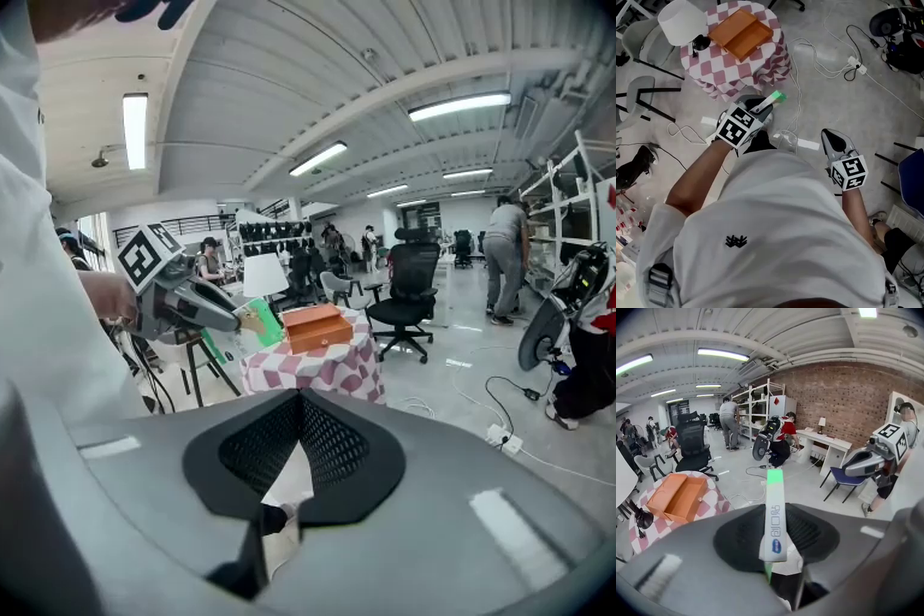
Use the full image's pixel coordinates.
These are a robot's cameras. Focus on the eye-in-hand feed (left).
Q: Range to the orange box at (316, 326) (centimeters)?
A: That's 76.7 centimeters.
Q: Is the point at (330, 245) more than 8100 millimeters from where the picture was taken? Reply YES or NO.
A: NO.
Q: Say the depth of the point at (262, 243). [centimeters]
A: Depth: 357.1 centimeters.
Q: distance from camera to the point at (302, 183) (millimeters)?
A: Its depth is about 4129 millimeters.
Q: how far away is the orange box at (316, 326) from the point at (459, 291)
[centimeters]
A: approx 357.6 centimeters
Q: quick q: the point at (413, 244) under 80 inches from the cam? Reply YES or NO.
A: YES.
